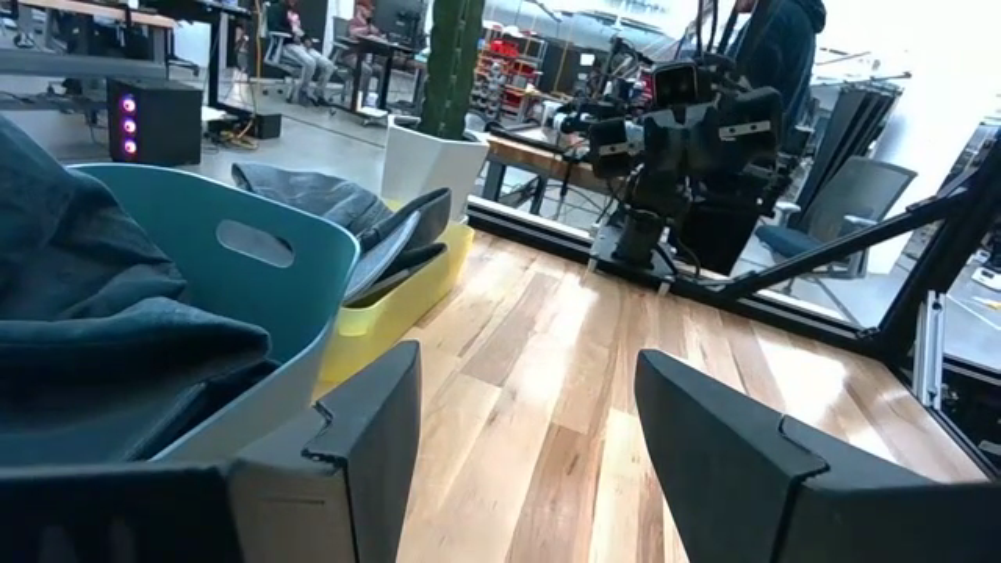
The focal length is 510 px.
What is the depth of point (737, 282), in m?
0.73
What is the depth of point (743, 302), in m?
0.73
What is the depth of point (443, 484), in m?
0.31
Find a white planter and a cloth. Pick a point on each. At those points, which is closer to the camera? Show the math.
White planter: pixel (429, 163), depth ≈ 63.2 cm
Cloth: pixel (105, 337), depth ≈ 20.9 cm
Compare the depths: 20.9 < 63.2
Answer: cloth
